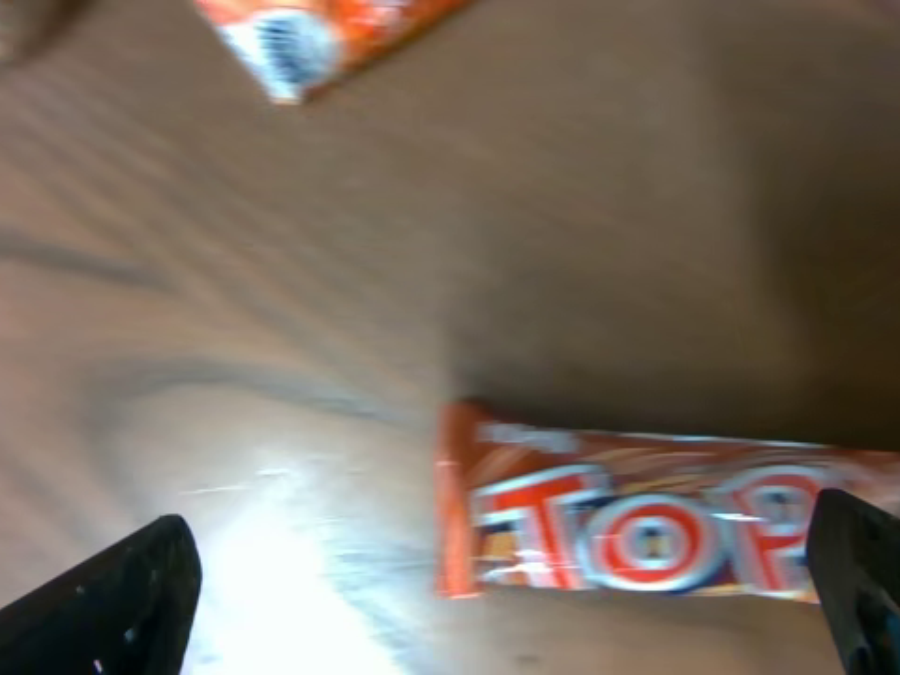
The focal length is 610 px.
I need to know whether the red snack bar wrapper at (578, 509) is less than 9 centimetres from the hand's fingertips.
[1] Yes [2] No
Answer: [1]
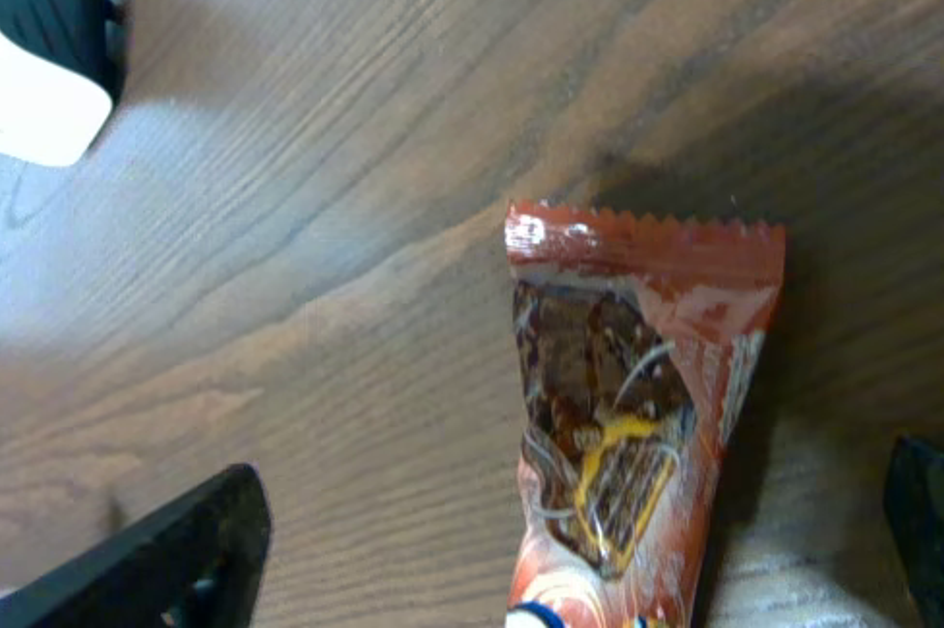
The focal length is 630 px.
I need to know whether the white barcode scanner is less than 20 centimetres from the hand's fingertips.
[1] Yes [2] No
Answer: [2]
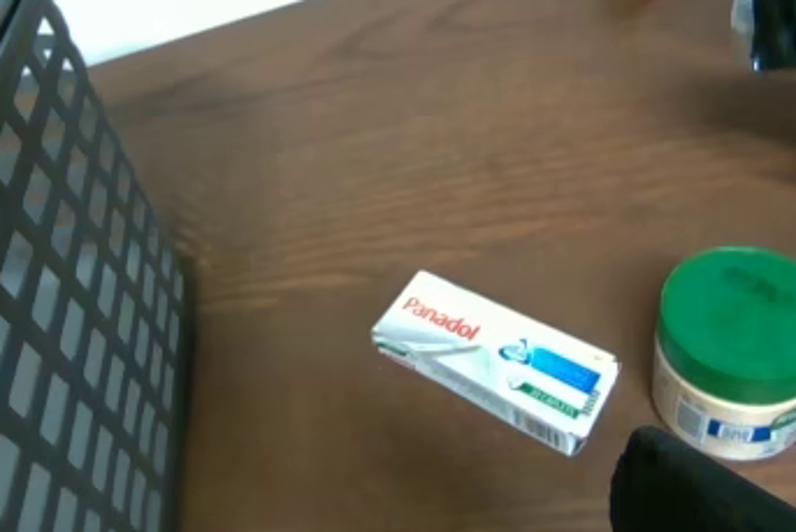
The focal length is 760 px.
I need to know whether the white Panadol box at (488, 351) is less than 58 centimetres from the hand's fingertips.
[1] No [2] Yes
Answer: [2]
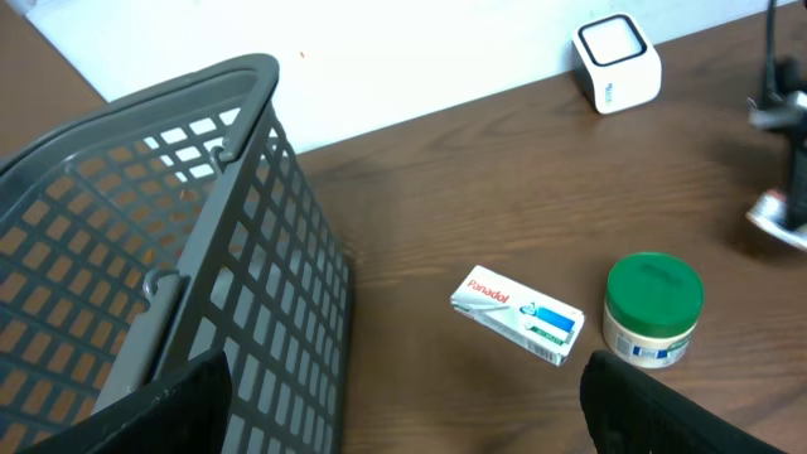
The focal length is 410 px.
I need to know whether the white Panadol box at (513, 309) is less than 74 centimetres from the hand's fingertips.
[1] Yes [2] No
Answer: [1]
